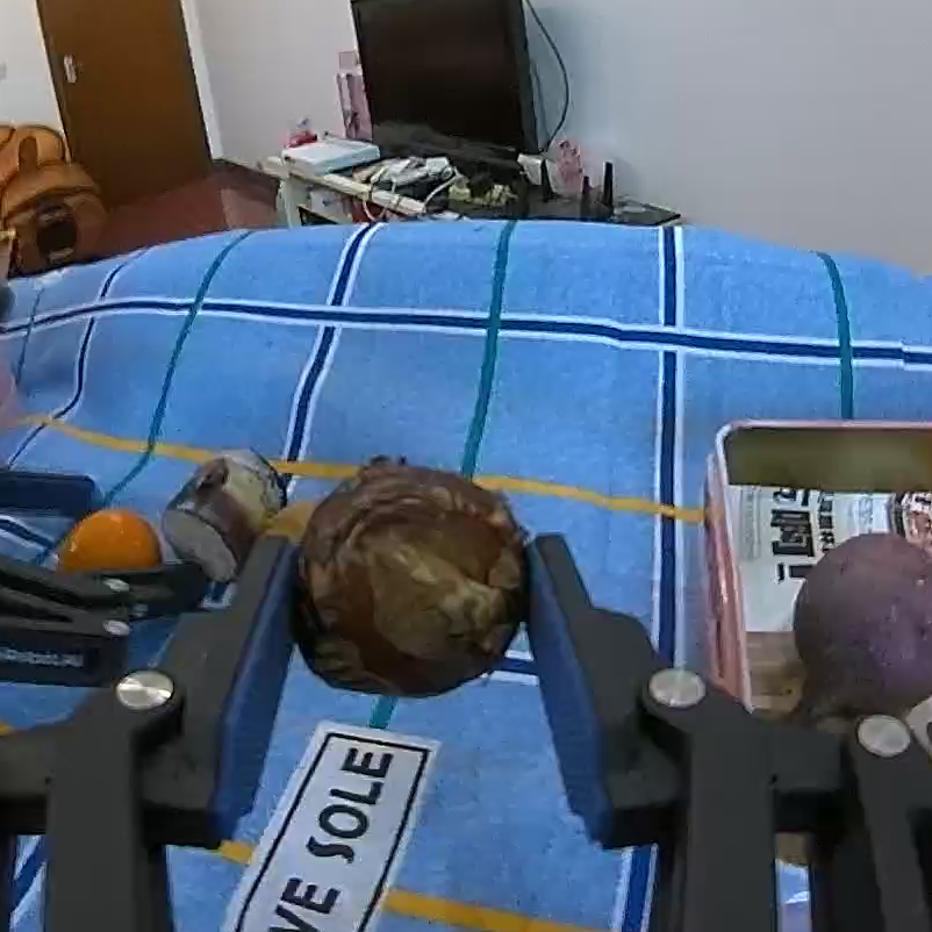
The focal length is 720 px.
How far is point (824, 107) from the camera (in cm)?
107.3
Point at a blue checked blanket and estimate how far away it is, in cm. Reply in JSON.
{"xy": [753, 325], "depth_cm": 27.5}
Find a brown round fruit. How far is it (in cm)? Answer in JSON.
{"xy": [413, 589], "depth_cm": 10.6}
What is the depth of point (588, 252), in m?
0.315
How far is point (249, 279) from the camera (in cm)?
36.4
